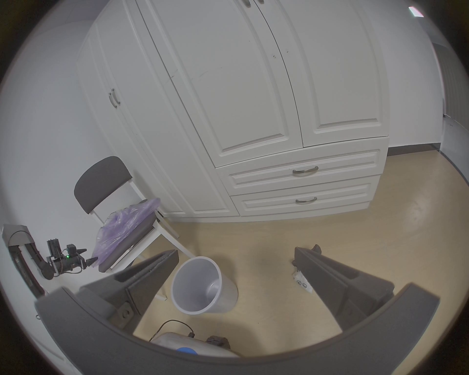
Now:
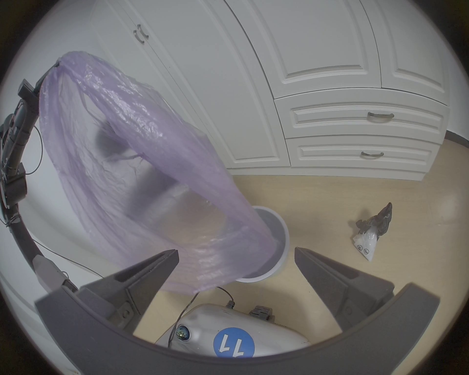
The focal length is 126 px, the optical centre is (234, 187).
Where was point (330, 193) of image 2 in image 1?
[275, 236]
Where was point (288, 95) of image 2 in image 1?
[225, 164]
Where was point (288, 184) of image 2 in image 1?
[240, 230]
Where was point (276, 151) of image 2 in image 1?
[226, 205]
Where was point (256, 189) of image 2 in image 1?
[214, 236]
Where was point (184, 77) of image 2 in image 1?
[147, 145]
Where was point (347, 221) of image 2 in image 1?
[288, 259]
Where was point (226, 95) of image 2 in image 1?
[180, 163]
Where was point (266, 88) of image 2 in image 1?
[208, 160]
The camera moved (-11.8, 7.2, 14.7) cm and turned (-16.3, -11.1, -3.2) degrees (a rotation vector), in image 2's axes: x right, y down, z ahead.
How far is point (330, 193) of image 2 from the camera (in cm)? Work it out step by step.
In image 1: (275, 236)
Lens distortion: too large to triangulate
Estimated depth ≈ 52.8 cm
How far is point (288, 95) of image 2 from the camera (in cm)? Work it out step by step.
In image 1: (225, 164)
Lens distortion: too large to triangulate
Estimated depth ≈ 37.3 cm
